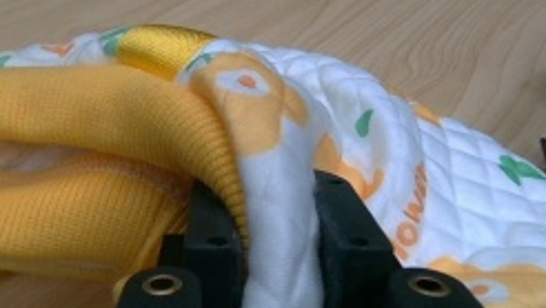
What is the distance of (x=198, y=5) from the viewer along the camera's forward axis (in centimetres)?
31.4

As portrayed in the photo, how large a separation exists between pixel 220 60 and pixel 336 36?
0.223 meters

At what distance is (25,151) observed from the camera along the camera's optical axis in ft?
0.364

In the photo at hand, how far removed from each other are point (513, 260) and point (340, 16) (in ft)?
0.765

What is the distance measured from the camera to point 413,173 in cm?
14.2

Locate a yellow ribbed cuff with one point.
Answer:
[49,151]

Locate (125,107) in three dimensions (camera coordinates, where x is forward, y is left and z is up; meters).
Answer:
(0.095, 0.030, 0.009)

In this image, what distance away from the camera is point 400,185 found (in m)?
0.136

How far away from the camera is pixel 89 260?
106mm

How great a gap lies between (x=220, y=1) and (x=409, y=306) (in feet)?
0.932

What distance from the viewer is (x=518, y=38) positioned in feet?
1.103

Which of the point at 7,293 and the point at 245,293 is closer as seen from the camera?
the point at 245,293

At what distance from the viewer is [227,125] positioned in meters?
0.090

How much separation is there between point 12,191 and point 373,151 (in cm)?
9.8

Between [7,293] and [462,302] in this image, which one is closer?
[462,302]

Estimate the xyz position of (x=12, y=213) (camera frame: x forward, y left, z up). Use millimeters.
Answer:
(97, 56, -13)

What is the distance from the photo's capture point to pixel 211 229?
0.080m
